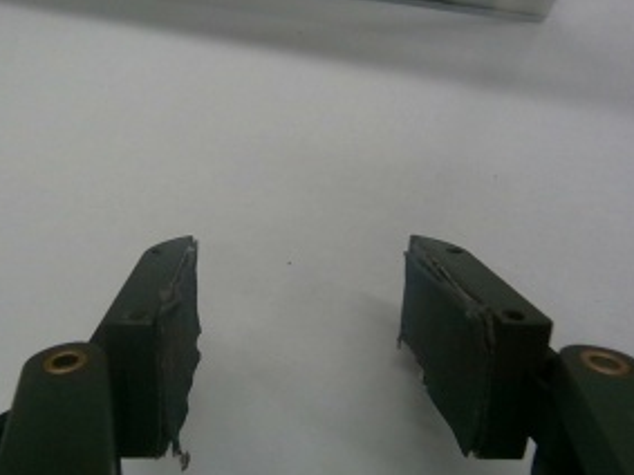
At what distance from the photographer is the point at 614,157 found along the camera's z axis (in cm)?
14.5

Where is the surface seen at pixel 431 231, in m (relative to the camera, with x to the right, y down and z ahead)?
(0.030, -0.001, 0.135)

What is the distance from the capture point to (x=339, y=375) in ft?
0.377

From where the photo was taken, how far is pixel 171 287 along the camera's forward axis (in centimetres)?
7.9

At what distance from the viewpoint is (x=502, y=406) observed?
0.072m

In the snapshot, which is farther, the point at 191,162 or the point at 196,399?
the point at 191,162

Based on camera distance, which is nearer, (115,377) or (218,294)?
(115,377)

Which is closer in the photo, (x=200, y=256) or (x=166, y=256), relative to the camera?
(x=166, y=256)

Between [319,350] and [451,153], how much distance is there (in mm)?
73

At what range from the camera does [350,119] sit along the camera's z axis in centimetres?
16.2

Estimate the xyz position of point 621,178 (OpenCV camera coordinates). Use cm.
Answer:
(8.1, -1.6, 14.0)

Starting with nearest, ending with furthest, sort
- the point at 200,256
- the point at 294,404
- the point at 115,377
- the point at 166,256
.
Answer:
the point at 115,377 → the point at 166,256 → the point at 294,404 → the point at 200,256

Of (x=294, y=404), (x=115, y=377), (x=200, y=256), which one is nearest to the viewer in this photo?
(x=115, y=377)

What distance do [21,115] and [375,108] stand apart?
13.8cm

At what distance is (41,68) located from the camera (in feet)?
0.654

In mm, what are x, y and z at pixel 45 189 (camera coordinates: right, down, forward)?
(-93, -17, 158)

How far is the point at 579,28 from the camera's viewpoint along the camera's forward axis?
177 millimetres

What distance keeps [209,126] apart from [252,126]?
1.6 cm

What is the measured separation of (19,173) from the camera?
163 mm

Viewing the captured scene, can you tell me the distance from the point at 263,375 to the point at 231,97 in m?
0.104

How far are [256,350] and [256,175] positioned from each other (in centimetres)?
5.8

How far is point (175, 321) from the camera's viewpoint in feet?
0.262

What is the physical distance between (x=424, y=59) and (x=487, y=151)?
47 millimetres
